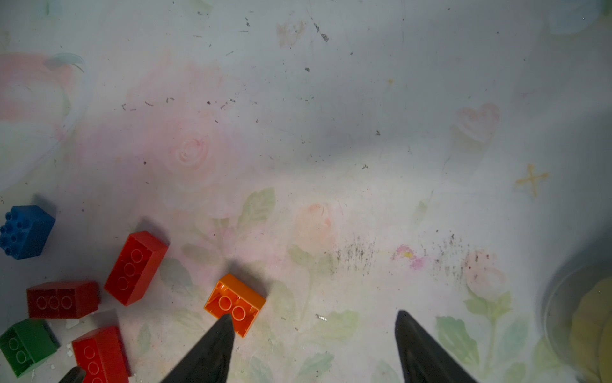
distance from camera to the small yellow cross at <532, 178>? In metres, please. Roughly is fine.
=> 0.19 m
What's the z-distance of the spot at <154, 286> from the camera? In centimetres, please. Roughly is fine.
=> 24 cm
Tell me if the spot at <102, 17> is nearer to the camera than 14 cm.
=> No
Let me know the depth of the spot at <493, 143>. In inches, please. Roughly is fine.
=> 8 in
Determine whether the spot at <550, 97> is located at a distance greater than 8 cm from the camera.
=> Yes
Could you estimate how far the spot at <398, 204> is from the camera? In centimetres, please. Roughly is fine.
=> 21 cm
